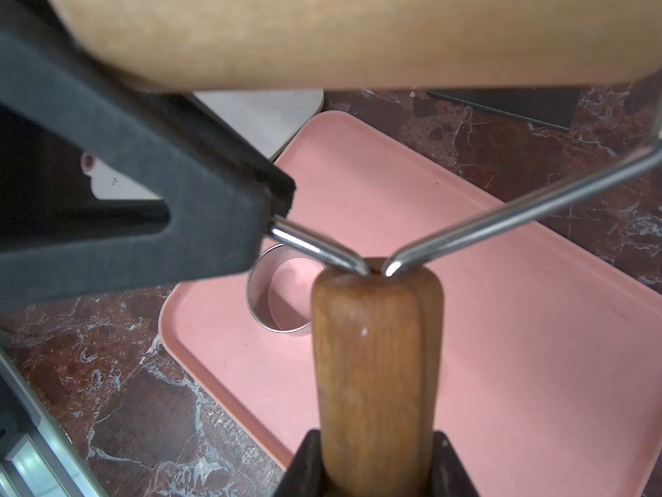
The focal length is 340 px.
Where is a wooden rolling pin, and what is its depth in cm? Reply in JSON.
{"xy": [376, 317], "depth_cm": 6.5}
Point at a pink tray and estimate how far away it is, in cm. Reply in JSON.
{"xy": [570, 353], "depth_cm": 26.9}
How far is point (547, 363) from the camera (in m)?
0.269
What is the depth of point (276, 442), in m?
0.275
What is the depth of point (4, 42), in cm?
4.5
